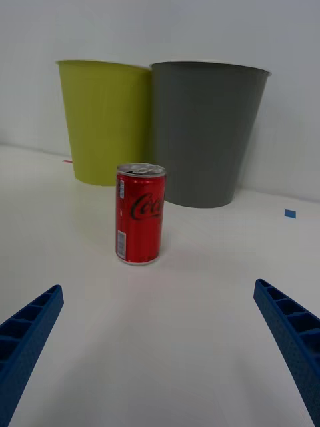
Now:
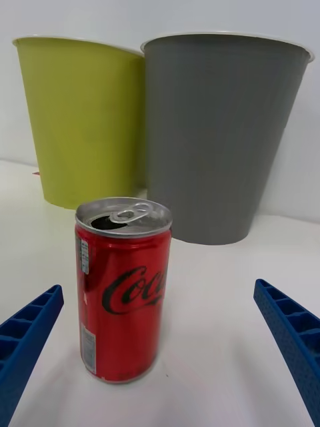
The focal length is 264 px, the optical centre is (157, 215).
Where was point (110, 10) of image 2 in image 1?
[124, 31]
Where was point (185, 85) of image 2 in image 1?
[179, 94]
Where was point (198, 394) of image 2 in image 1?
[181, 271]
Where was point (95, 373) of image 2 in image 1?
[124, 258]
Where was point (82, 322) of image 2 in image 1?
[118, 228]
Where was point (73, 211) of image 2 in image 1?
[98, 186]
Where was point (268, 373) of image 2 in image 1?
[223, 266]
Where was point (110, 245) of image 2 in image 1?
[135, 181]
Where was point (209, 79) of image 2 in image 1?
[194, 90]
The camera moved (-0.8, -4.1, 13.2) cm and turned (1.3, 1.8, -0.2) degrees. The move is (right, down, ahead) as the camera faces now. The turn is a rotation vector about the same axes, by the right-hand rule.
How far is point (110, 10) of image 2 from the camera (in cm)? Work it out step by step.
In image 1: (124, 31)
Lens distortion: too large to triangulate
Estimated depth ≈ 44.6 cm
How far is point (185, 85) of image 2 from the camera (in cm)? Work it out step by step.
In image 1: (179, 94)
Lens distortion: small
Without the rotation = (179, 94) rotated by (-1.3, -1.8, 0.2) degrees = (171, 101)
Parallax in y = 101 − 85 = 16 px
Pixels from centre = 101 − 215 = -114 px
Depth = (focal length × move down − pixels from centre × move ahead) ÷ parallax = (264 × (-4.1) − (-114) × 13.2) ÷ 16 = (-1082.4 − (-1504.8)) ÷ 16 = 422.4 ÷ 16 = 26.4 cm
